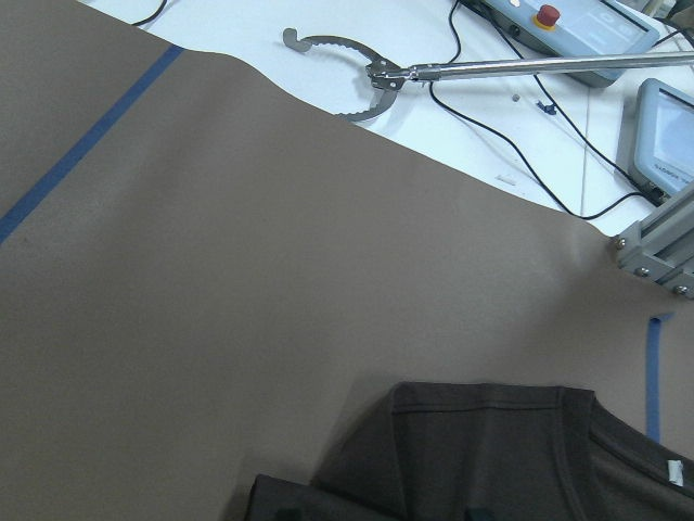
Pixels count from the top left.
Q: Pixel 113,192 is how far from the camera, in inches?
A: 11.9 in.
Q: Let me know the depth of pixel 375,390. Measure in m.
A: 0.282 m.
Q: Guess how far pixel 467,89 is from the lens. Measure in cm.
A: 63.3 cm.
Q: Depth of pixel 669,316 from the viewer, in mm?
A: 372 mm.
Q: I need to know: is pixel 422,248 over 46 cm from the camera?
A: No.
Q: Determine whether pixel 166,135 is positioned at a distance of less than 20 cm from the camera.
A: No.
